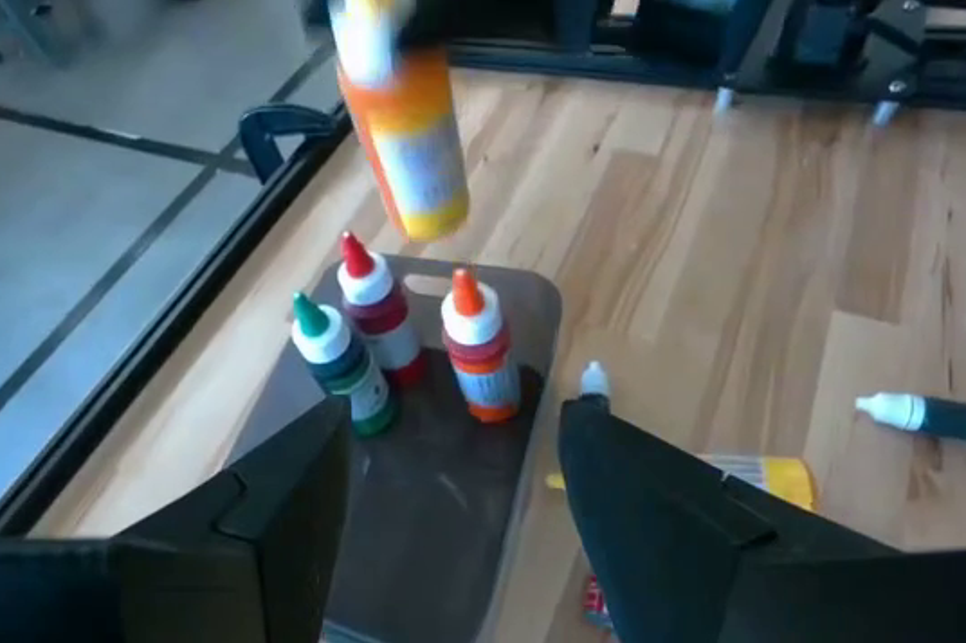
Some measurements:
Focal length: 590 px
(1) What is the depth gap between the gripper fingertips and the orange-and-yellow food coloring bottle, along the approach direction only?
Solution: About 9.5 cm, forward only.
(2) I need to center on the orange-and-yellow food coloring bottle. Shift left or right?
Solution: For the orange-and-yellow food coloring bottle, it's left.
